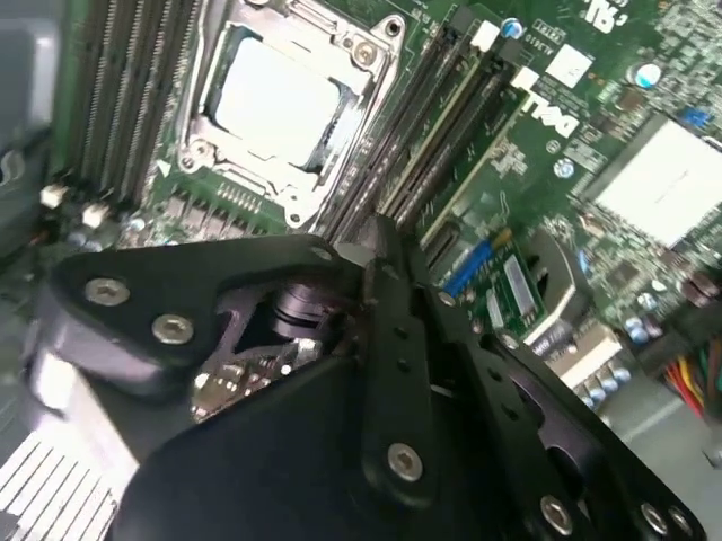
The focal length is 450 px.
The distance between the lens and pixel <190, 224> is 9 inches.
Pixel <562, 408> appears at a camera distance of 4 inches.
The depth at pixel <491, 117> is 7 inches.
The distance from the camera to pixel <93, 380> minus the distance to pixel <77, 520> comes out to -4 inches.
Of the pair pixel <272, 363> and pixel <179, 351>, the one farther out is pixel <272, 363>.
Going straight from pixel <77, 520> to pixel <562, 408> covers 8 inches.
